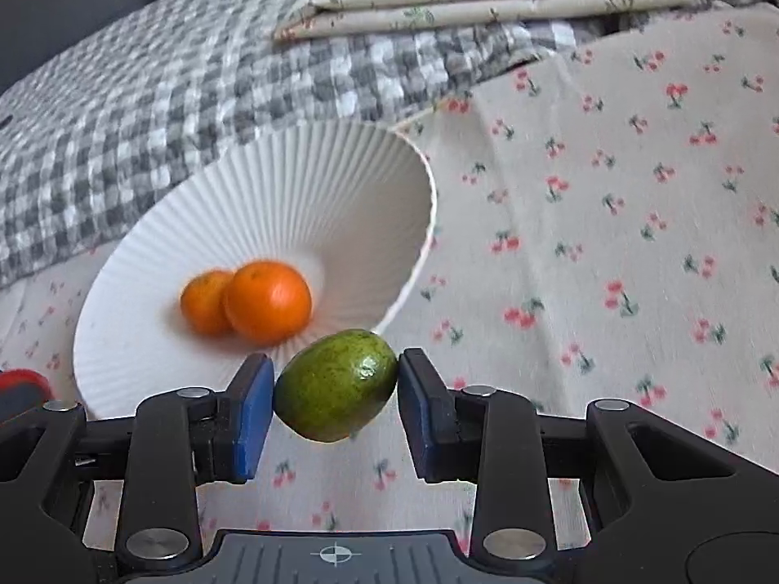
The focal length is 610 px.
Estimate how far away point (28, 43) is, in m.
0.920
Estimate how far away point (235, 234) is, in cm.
36.7
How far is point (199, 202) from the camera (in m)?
0.383
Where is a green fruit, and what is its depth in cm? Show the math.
Location: (338, 382)
Edge pixels: (292, 428), (381, 339)
Size in the image = sqrt((381 - 292)**2 + (428 - 339)**2) = 126 px
Actual size ~ 2.9 cm
Depth = focal length * actual size / size in the image = 610 * 2.9 / 126 = 14.0 cm
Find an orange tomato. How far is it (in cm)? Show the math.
Location: (265, 297)
Edge pixels: (230, 322), (304, 280)
Size in the image = sqrt((304 - 230)**2 + (322 - 280)**2) = 85 px
Actual size ~ 4.2 cm
Depth = focal length * actual size / size in the image = 610 * 4.2 / 85 = 30.1 cm
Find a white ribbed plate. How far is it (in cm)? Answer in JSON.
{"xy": [338, 198], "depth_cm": 33.9}
